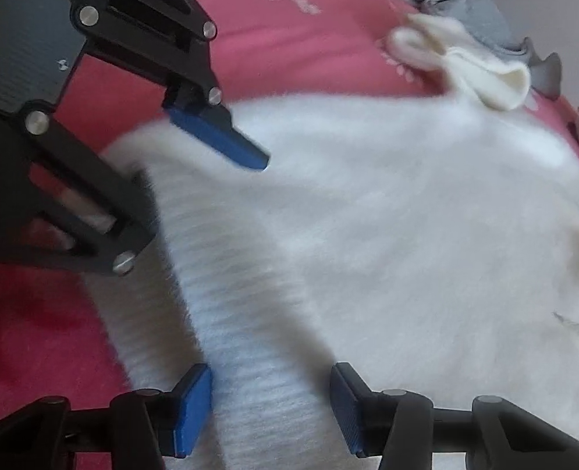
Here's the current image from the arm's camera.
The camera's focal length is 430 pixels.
Could you figure out which of the spot at (71, 21) and the pink blanket @ (2, 337) is farther away?
(A) the pink blanket @ (2, 337)
(B) the spot at (71, 21)

A

Work out how far the spot at (228, 406) is from the camera's viewpoint.
(A) 3.2 inches
(B) 7.3 inches
(C) 4.8 inches
(D) 2.1 inches

C

Is the spot at (485, 26) nearer the camera than the spot at (299, 45), or is it the reverse?
(A) the spot at (299, 45)
(B) the spot at (485, 26)

A

